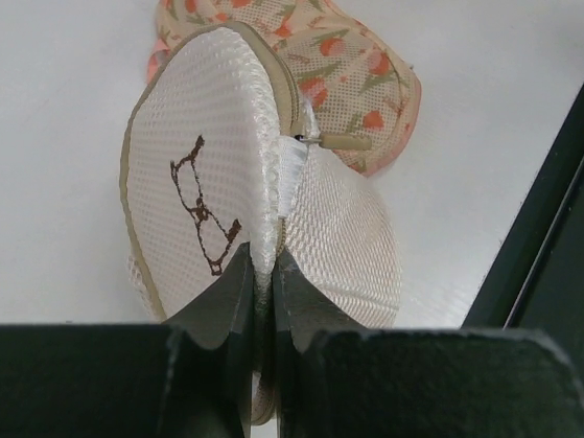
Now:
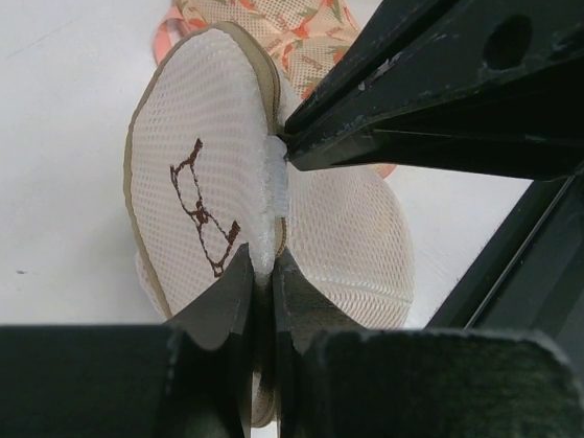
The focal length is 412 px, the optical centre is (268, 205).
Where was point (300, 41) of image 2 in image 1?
[284, 40]
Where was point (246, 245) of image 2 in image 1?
moved
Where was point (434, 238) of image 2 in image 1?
[466, 205]
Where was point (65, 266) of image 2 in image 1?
[105, 307]
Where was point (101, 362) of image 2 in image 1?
on the gripper
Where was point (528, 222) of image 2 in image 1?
[568, 165]
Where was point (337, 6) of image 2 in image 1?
out of view
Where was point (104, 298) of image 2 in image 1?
hidden
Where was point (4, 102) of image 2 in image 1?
[24, 168]
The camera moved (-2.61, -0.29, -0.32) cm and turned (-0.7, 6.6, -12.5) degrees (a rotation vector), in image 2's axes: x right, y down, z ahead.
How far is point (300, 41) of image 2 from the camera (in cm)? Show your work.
In image 1: (284, 40)
Lens distortion: small
Without the rotation = (284, 40) rotated by (0.7, -6.6, 12.5) degrees = (273, 37)
Disparity in x = 273 - 300 = -27 px
Pixels from centre = 273 - 268 = 5 px
Depth = (focal length * move right - pixels from centre * move ahead) / disparity = (412 * (-2.61) - 5 * (-0.32)) / (-27) = (-1075.32 - (-1.6)) / (-27) = -1073.72 / (-27) = 39.8 cm
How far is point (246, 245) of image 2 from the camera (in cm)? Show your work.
In image 1: it moved, so can't triangulate
Estimated depth: about 13.3 cm
